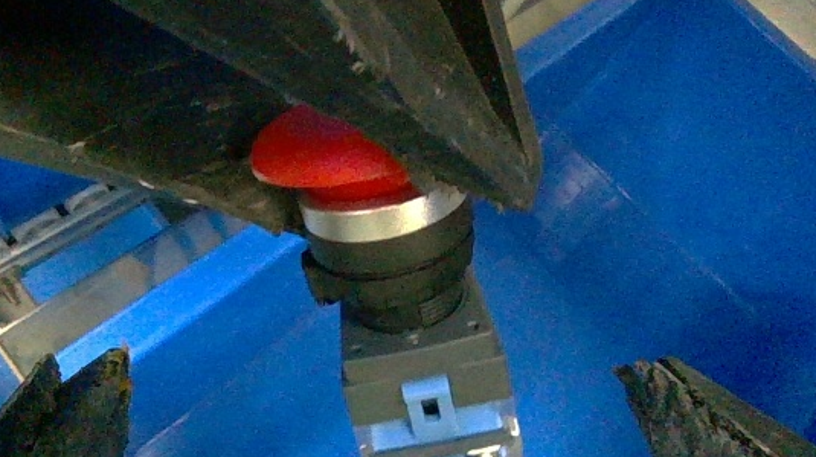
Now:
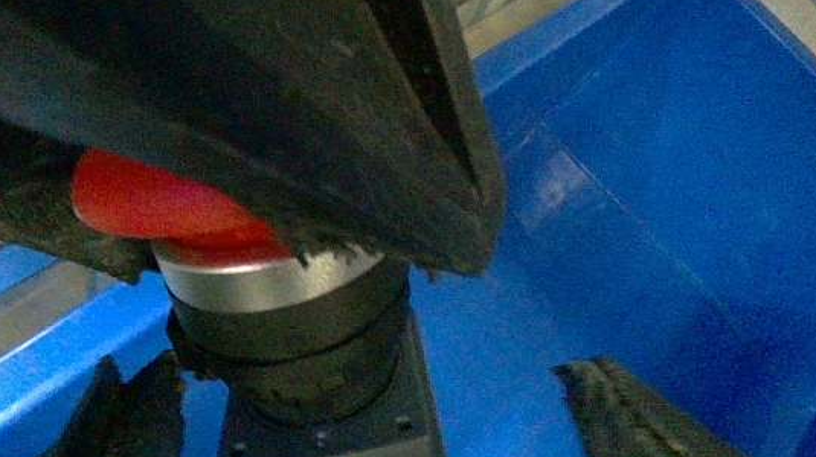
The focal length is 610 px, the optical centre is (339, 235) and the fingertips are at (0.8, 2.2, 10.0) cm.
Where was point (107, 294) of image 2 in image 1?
[189, 271]
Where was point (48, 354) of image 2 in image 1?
[145, 315]
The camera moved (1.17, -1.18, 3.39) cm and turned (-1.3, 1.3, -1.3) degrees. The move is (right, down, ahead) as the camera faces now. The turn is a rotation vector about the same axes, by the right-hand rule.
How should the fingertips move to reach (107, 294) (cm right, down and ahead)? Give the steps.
In image 1: (189, 271)
Lens distortion: small
Without the rotation = (189, 271) rotated by (1.3, -1.3, 1.3) degrees = (174, 254)
Parallax in x = 174 - 107 = 67 px
Pixels from centre = 174 - 339 = -165 px
Depth = (focal length · move right - pixels from centre · move ahead) / parallax = (610 · 1.17 - (-165) · 3.39) / 67 = (713.7 - (-559.35)) / 67 = 1273.05 / 67 = 19.0 cm
Right of the camera = (x - centre x) · depth / focal length = (107 - 339) · 19.0 / 610 = -7.2 cm
Down from the camera = (y - centre y) · depth / focal length = (294 - 235) · 19.0 / 610 = 1.8 cm
Offset = (right, down, depth) - fingertips = (-7.2, 1.8, 19.0) - (0.8, 2.2, 10.0) = (-8.0, -0.4, 9.0) cm
Between the fingers? no
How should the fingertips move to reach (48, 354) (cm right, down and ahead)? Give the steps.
In image 1: (145, 315)
Lens distortion: small
Without the rotation = (145, 315) rotated by (1.3, -1.3, 1.3) degrees = (129, 297)
Parallax in x = 129 - 48 = 81 px
Pixels from centre = 129 - 339 = -210 px
Depth = (focal length · move right - pixels from centre · move ahead) / parallax = (610 · 1.17 - (-210) · 3.39) / 81 = (713.7 - (-711.9)) / 81 = 1425.6 / 81 = 17.6 cm
Right of the camera = (x - centre x) · depth / focal length = (48 - 339) · 17.6 / 610 = -8.4 cm
Down from the camera = (y - centre y) · depth / focal length = (354 - 235) · 17.6 / 610 = 3.4 cm
Offset = (right, down, depth) - fingertips = (-8.4, 3.4, 17.6) - (0.8, 2.2, 10.0) = (-9.2, 1.2, 7.6) cm
Between the fingers? no
